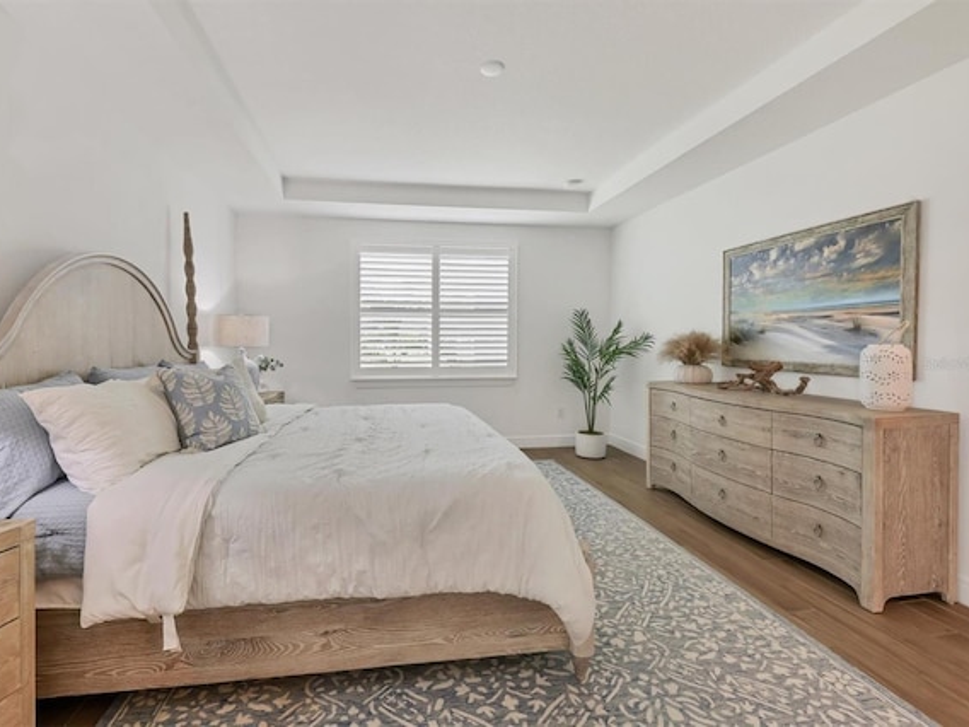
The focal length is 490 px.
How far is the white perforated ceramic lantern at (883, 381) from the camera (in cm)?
230.5
